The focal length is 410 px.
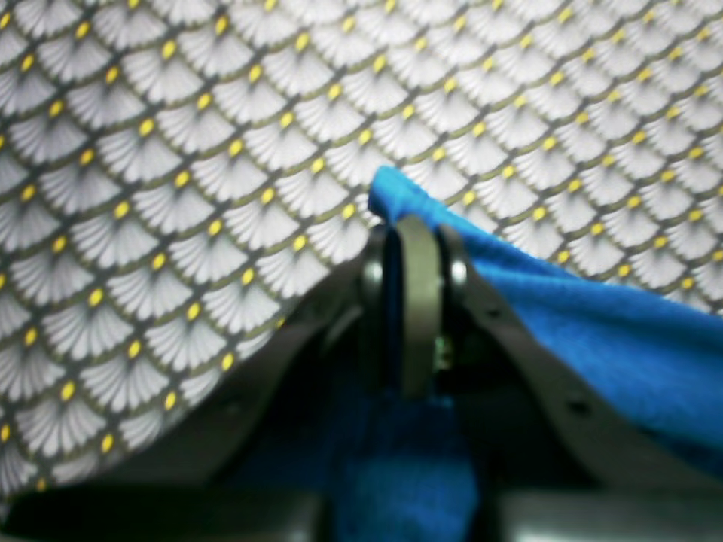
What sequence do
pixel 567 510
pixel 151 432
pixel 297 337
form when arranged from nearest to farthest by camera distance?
1. pixel 567 510
2. pixel 297 337
3. pixel 151 432

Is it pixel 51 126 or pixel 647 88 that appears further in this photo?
pixel 647 88

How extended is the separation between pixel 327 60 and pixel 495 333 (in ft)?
0.609

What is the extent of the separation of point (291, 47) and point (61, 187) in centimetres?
12.5

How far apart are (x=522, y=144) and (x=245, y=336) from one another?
0.172 metres

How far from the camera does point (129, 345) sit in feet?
0.621

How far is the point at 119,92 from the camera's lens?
202mm

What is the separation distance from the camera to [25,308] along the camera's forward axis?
0.613 ft

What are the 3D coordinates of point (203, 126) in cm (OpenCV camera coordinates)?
(-7.4, -6.9, 20.4)

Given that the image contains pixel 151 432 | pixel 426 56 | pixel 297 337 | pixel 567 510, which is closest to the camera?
pixel 567 510

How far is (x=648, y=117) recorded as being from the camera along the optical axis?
0.223 metres

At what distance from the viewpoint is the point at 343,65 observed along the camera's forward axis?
0.213 meters

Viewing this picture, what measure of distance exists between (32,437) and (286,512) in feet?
0.641

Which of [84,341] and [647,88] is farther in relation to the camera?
[647,88]

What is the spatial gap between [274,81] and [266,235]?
0.078m

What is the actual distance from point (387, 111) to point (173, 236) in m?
0.120

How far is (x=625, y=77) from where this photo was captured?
225 mm

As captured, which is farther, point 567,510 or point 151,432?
point 151,432

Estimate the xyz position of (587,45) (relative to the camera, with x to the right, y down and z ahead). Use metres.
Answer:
(0.132, -0.132, 0.226)

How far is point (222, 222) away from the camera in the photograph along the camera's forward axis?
0.199m

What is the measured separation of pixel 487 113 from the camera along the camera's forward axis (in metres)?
0.215

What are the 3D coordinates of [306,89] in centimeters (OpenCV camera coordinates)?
(-2.7, -9.1, 21.0)

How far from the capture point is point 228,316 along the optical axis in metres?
0.195
